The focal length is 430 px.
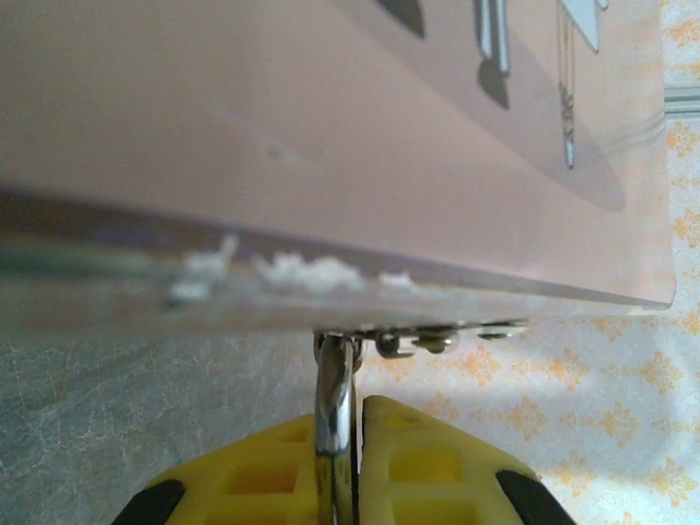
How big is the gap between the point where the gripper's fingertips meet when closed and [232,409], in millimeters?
221

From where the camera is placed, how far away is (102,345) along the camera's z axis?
0.168 m

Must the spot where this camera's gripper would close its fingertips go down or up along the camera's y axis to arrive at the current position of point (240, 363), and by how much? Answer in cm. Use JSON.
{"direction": "down", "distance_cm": 3.6}

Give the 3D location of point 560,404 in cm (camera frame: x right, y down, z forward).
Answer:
(31.0, 20.2, 61.2)

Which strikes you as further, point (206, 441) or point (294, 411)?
point (294, 411)

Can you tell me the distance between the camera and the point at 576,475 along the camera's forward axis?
589 mm

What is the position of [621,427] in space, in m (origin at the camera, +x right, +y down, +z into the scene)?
(0.386, 0.228, 0.593)

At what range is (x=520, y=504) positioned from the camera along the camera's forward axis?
0.181 ft

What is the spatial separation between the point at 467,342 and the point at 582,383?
16.8cm

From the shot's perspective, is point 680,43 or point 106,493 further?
point 680,43

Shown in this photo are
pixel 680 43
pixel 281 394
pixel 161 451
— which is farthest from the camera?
pixel 680 43

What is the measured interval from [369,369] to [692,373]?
1.484 feet

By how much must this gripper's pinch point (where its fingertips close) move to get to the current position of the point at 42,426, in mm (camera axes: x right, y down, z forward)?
(-101, 19, 47)

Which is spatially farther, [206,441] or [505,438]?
[505,438]

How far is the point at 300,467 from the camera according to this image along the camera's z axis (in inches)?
2.72

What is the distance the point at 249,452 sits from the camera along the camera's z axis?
0.070 meters

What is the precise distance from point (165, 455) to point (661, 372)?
0.663 meters

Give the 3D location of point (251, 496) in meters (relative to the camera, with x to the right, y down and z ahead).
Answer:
(-0.013, 0.032, 0.059)

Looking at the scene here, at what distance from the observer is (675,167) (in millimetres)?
654

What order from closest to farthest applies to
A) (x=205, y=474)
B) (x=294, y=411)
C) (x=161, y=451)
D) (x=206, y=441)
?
(x=205, y=474)
(x=161, y=451)
(x=206, y=441)
(x=294, y=411)

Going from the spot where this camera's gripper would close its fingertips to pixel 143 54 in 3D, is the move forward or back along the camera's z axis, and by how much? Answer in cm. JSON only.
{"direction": "back", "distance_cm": 6.5}

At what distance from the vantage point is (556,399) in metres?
0.614

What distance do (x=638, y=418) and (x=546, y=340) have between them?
155 millimetres

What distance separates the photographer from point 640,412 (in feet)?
1.947

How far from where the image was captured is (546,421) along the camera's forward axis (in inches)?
24.02

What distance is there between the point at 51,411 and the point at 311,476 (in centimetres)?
12.5
